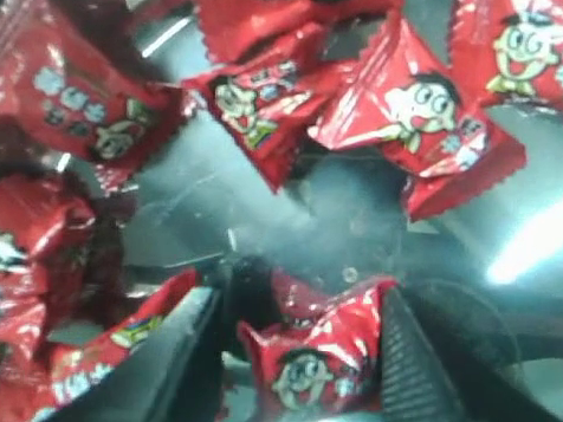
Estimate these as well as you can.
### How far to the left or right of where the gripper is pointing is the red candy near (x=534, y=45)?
Right: 4.2 centimetres

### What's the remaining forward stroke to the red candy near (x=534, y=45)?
~0.7 centimetres

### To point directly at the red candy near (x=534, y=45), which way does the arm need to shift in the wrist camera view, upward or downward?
Up

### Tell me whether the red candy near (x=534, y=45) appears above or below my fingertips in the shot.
Above

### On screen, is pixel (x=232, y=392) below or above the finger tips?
Below

